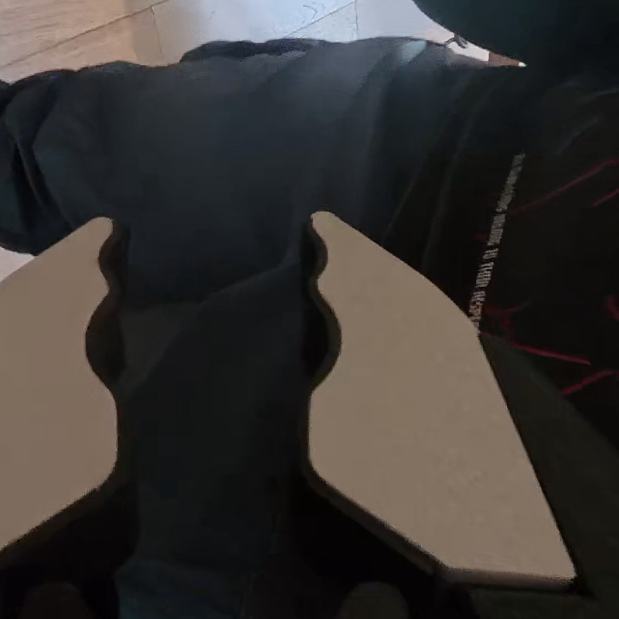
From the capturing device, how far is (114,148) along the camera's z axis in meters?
0.378

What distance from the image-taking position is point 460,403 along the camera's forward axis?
8.6cm

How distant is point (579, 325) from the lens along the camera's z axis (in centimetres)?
20.7

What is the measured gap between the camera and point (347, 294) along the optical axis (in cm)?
10.4

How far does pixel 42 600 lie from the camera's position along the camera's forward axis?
5.8cm

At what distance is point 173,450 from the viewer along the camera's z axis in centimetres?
22.1

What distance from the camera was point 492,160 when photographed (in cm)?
25.4

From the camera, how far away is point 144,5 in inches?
41.44
